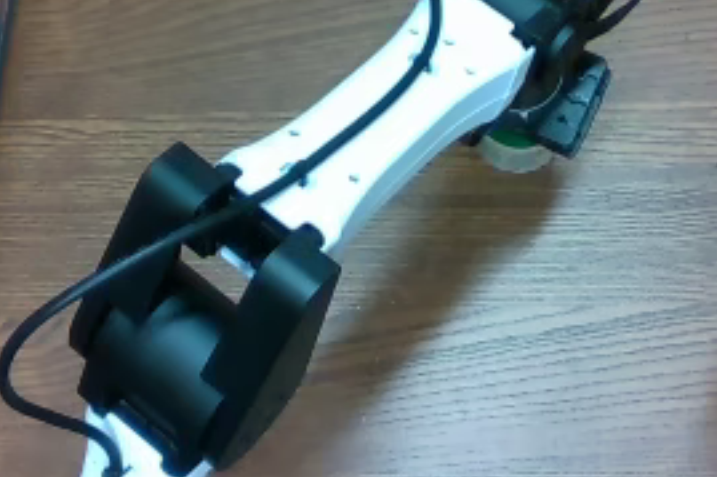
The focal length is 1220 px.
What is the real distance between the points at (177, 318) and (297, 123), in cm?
9.9
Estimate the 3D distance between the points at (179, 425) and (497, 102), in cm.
22.3
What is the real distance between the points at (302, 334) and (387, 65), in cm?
13.8
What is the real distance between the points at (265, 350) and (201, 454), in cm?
6.5
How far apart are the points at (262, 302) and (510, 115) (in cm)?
34.2
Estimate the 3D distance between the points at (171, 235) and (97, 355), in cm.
7.5
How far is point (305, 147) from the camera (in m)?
0.525
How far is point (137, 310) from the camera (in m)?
0.515
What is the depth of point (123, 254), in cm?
51.1
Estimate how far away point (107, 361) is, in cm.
53.0
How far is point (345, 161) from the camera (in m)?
0.526
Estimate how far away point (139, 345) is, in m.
0.522
